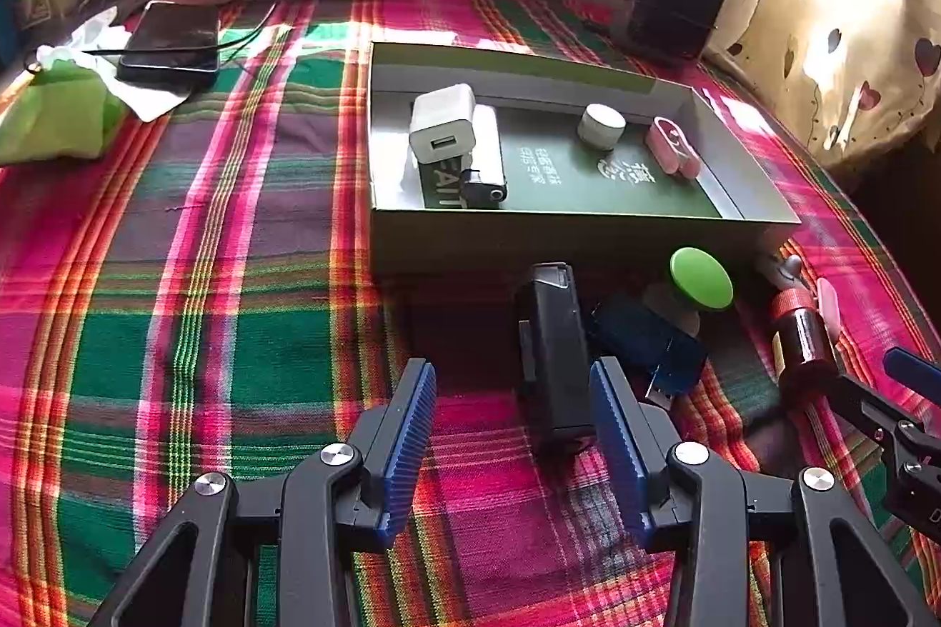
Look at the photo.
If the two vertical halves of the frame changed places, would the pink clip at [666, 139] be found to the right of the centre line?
No.

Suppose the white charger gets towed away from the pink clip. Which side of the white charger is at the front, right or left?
Left.

